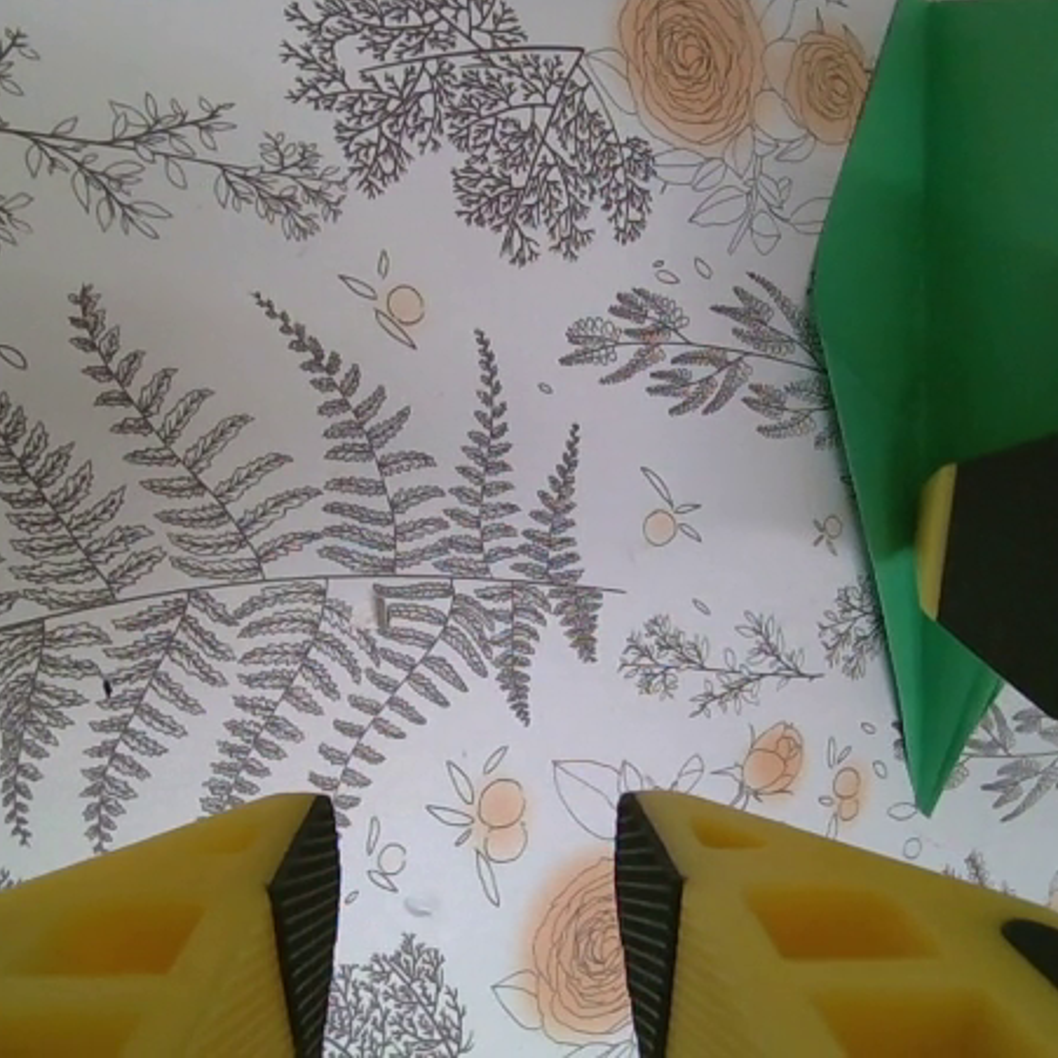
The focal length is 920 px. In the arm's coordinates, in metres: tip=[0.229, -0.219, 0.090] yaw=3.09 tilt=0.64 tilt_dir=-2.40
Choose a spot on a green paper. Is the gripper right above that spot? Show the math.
Green paper: at (1019, 207)
Spot straight below the gripper: (273, 689)
Error right in the picture ≈ 0.170 m
Error up in the picture ≈ 0.098 m
Picture right, in the arm's axes = (cos(yaw), sin(yaw)) = (cos(3.09), sin(3.09)) = (-0.999, 0.052)
Picture up, in the arm's axes = (-sin(yaw), cos(yaw)) = (-0.052, -0.999)
Move = error right · picture right + error up · picture up = 0.170 · (-0.999, 0.052) + 0.098 · (-0.052, -0.999) = (-0.175, -0.089) m
Goal = tip + move = (0.229, -0.219) + (-0.175, -0.089) = (0.054, -0.308) m
Distance to move = √((-0.175)² + (-0.089)²) = 0.196 m
Lined up (within 0.02 m)? 0.196 ≥ 0.02, so no
